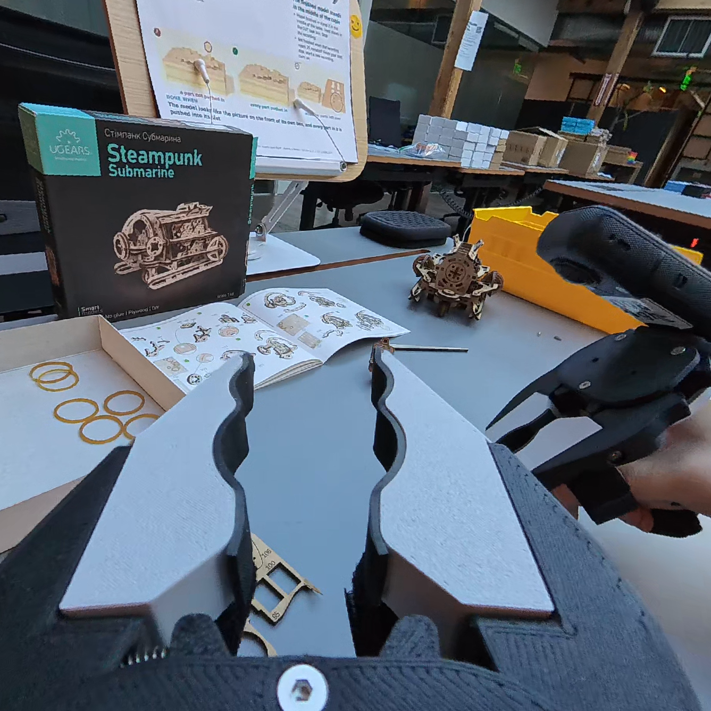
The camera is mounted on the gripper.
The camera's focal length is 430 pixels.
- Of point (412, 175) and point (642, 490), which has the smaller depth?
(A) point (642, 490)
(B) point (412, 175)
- A
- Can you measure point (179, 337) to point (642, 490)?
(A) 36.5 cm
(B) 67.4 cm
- A
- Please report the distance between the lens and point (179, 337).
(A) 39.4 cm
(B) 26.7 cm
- A
